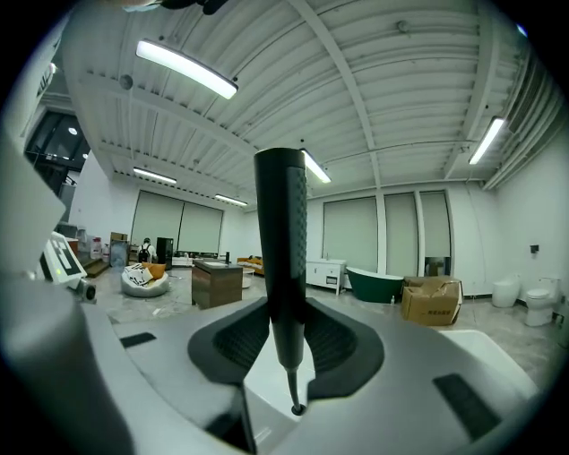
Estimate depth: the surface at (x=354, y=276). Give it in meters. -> It's 2.647 meters away.
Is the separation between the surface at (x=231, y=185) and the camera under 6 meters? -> Yes
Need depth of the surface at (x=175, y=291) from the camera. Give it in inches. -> It's roughly 83.2 inches from the lens.
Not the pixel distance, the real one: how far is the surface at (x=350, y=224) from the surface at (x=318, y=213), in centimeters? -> Best guess: 109.0 centimeters.
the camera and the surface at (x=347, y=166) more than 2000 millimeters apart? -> Yes
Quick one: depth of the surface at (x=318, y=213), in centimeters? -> Roughly 427.3 centimeters from the viewpoint.
